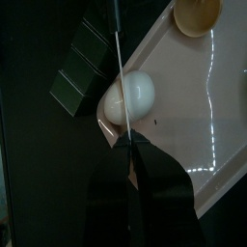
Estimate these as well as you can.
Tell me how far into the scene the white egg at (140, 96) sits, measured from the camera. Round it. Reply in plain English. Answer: The camera is 16 centimetres from the white egg at (140, 96).
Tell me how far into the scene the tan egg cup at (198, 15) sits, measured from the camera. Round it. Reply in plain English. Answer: The camera is 16 centimetres from the tan egg cup at (198, 15).
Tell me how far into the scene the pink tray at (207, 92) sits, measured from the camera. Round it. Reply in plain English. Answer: The camera is 17 centimetres from the pink tray at (207, 92).
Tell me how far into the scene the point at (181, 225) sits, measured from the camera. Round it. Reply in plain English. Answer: The camera is 7 centimetres from the point at (181, 225).
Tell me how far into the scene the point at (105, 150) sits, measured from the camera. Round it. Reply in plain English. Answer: The camera is 20 centimetres from the point at (105, 150).
